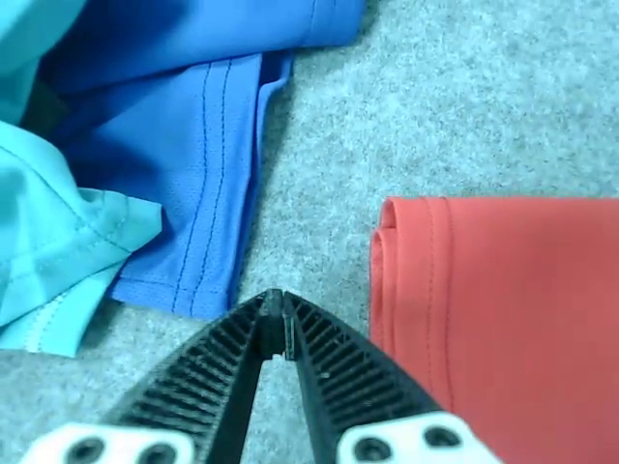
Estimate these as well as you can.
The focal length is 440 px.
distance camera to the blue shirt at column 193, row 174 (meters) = 0.155
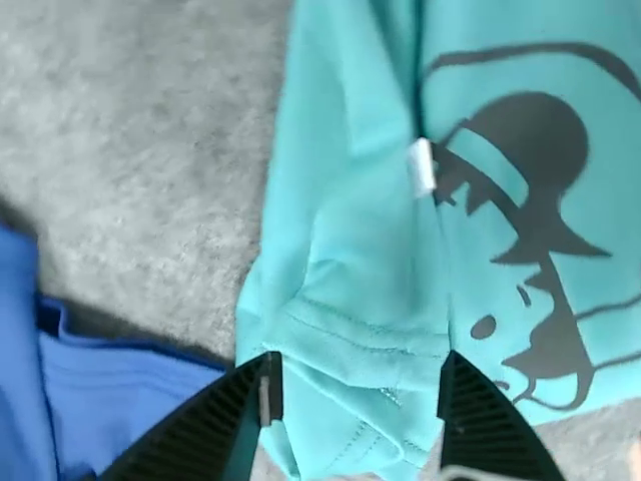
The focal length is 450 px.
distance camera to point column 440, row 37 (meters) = 0.129
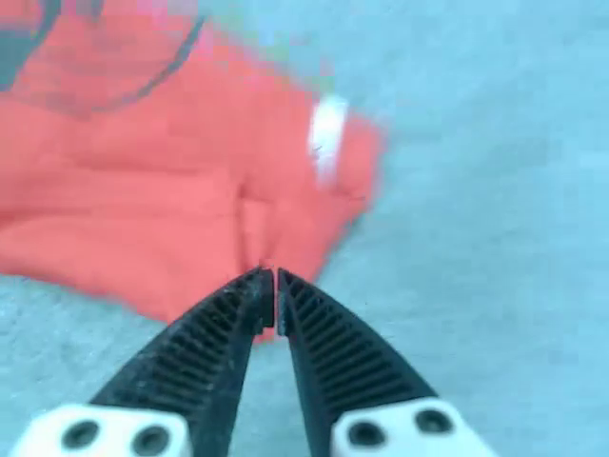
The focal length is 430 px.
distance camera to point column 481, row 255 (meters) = 0.266
